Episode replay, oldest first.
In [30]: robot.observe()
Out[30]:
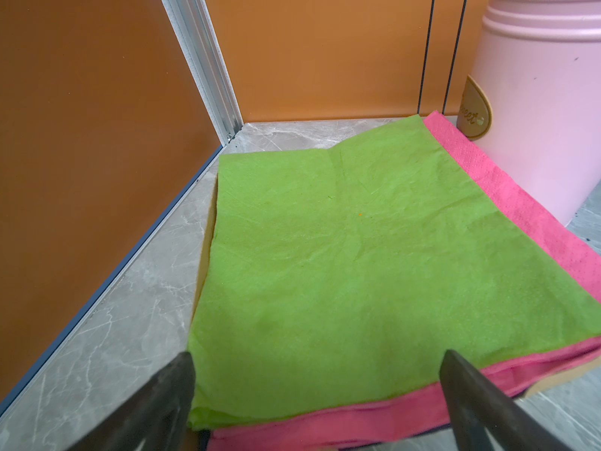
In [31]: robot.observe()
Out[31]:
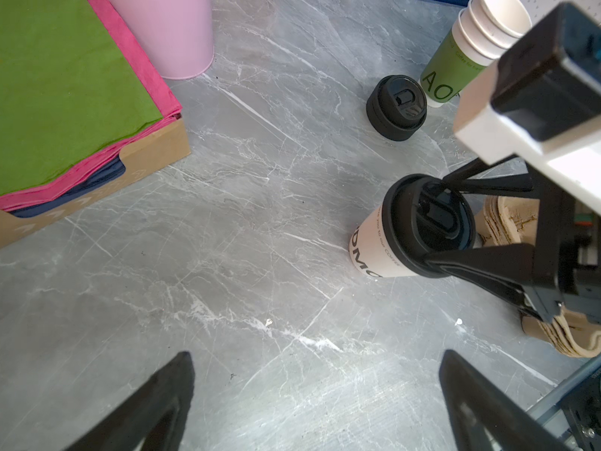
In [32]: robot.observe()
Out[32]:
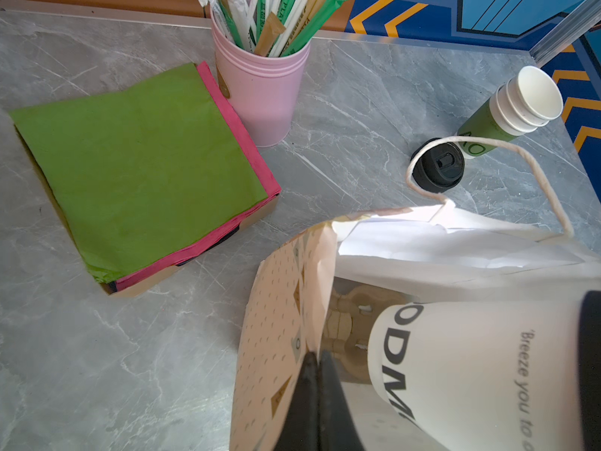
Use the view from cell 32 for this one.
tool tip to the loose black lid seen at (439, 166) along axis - 365mm.
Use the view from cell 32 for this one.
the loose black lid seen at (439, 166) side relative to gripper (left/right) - Right.
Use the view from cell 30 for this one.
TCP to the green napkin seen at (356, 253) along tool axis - 78mm.
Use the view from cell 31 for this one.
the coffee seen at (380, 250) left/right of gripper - Right.
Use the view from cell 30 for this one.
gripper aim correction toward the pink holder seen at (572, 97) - 145mm to the right, 82mm up.
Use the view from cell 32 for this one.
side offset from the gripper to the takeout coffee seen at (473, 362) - 67mm to the right.
